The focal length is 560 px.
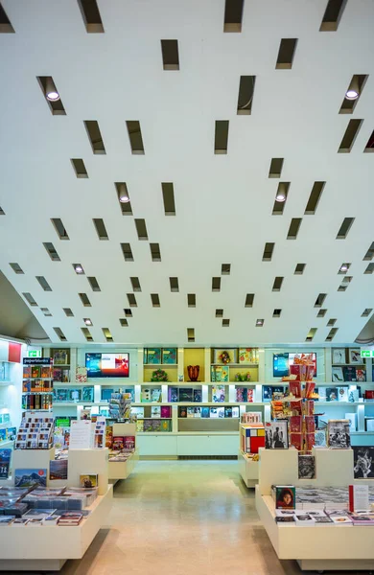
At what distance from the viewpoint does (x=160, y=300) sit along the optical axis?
386 inches

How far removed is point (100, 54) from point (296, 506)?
190 inches

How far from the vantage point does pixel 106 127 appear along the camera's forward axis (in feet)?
21.1

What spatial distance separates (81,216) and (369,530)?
17.1ft

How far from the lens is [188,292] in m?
9.56

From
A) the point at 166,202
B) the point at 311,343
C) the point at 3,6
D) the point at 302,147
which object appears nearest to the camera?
the point at 3,6

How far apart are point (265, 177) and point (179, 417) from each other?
22.9ft

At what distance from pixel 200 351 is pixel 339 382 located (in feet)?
10.5

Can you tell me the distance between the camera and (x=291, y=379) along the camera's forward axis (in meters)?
7.65

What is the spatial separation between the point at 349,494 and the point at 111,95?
4.71 metres

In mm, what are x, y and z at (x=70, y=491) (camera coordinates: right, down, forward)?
(-1235, 2161, 5953)

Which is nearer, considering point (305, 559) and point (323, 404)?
point (305, 559)

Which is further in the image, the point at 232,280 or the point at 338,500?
the point at 232,280

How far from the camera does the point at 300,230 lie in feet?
26.2

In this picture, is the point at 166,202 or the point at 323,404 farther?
the point at 323,404

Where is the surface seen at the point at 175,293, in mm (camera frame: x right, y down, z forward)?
(-205, 107, 9617)

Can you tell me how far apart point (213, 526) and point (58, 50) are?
574 cm

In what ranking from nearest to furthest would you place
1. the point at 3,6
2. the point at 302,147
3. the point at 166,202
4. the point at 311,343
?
the point at 3,6 → the point at 302,147 → the point at 166,202 → the point at 311,343

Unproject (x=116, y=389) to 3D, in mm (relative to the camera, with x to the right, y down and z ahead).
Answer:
(-1619, 2346, 12898)

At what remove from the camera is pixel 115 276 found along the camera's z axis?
30.0 ft

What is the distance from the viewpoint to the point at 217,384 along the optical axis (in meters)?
12.5

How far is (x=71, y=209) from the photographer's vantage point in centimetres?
764

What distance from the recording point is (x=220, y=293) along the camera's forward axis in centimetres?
962
